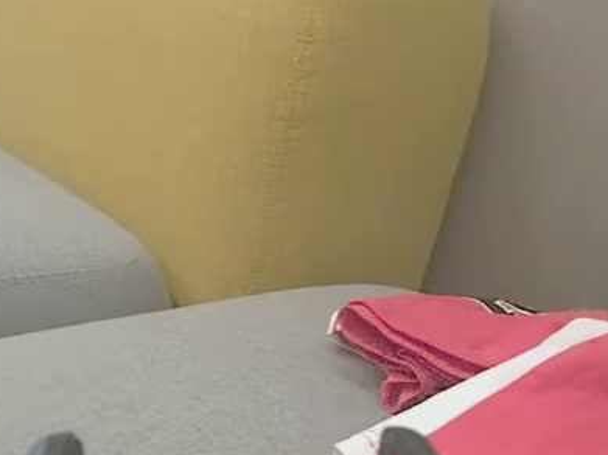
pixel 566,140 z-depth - 0.867 m.
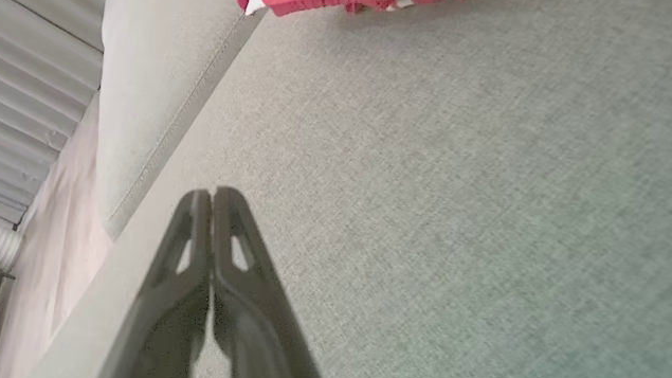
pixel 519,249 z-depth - 0.173 m.
